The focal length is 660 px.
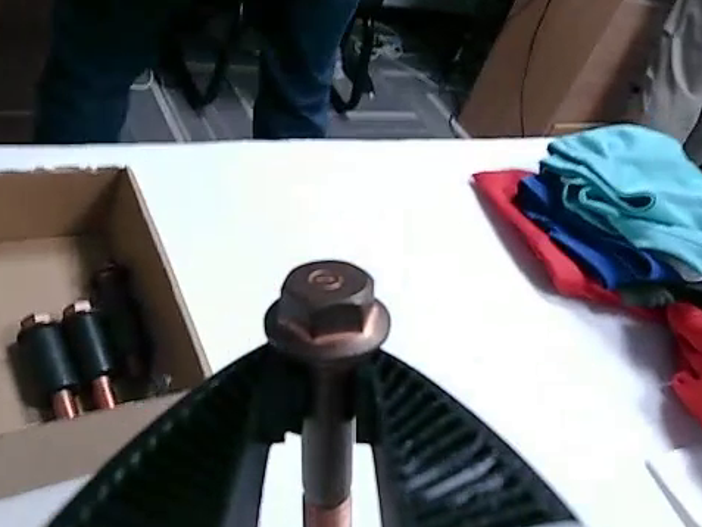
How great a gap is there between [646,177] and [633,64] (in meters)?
1.497

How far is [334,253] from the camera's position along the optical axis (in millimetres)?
456

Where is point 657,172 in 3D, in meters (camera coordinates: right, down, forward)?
(0.260, -0.077, 0.562)

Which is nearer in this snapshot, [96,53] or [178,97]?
[96,53]

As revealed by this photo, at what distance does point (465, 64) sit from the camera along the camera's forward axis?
2.502 metres

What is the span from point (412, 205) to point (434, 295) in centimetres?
9.6

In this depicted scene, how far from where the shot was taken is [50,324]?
0.326 m

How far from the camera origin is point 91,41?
0.926 metres

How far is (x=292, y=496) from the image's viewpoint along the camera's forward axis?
0.323m

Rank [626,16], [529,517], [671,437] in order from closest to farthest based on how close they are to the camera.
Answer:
[529,517] < [671,437] < [626,16]

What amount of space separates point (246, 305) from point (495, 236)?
0.225m

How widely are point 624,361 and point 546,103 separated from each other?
158.8 centimetres

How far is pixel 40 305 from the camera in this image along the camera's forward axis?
0.354m

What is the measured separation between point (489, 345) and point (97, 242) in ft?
0.833

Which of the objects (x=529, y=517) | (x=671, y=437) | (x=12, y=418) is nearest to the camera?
(x=529, y=517)

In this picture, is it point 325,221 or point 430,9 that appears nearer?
point 325,221

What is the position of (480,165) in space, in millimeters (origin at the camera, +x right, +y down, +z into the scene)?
(118, -89, 601)

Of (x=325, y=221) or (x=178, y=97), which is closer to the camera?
(x=325, y=221)

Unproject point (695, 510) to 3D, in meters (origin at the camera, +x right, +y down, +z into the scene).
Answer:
(0.200, 0.143, 0.389)

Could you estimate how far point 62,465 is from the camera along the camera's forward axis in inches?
11.16

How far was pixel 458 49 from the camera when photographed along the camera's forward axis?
257.3cm

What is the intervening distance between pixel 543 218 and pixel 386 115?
1687 mm

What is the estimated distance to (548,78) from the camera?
6.235 ft
